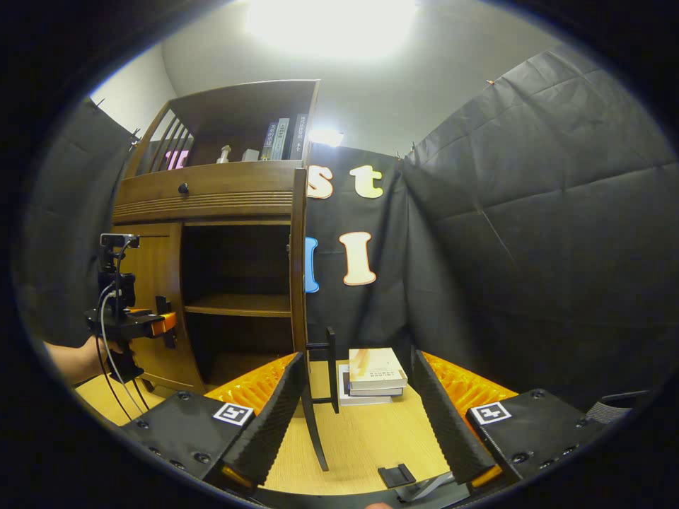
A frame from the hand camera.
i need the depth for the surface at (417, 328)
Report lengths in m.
It's roughly 0.973 m from the lens.
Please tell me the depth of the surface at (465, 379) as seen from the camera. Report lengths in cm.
Maybe 8.9 cm.
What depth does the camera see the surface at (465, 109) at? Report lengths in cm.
Around 69.5 cm.
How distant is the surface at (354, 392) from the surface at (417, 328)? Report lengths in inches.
Roughly 21.6 in.
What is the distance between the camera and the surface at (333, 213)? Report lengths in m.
Its depth is about 1.177 m.
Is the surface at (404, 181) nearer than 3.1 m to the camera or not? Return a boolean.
true
